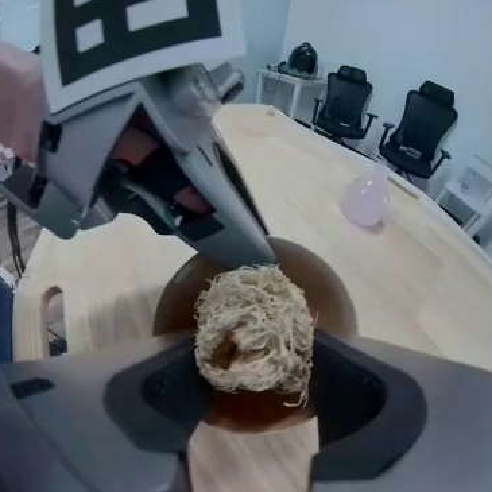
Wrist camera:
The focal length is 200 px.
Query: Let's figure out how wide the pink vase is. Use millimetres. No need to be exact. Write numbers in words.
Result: sixty-six millimetres
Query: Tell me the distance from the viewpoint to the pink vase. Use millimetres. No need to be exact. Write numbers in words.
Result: two hundred ninety-seven millimetres
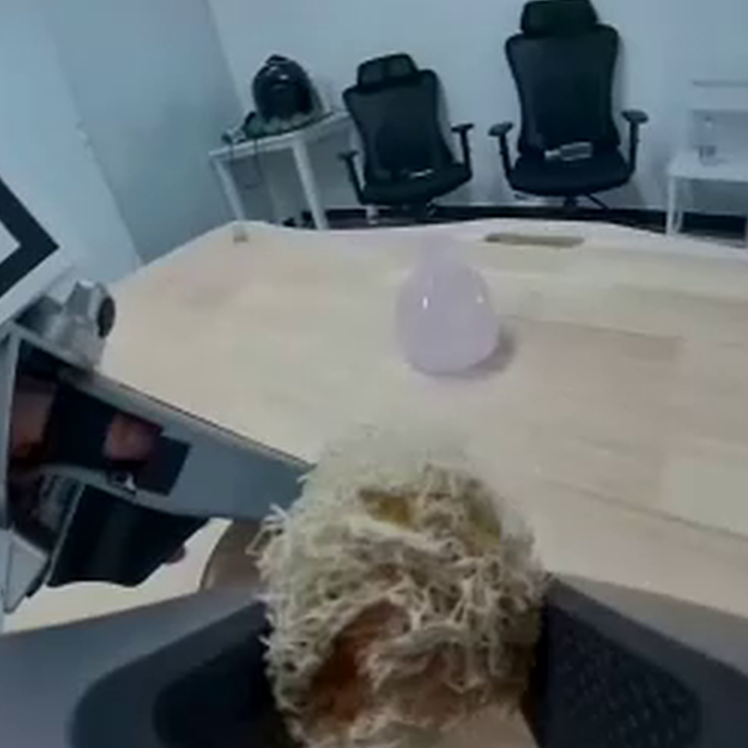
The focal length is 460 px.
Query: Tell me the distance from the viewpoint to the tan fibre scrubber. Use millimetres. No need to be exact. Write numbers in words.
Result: sixty-six millimetres
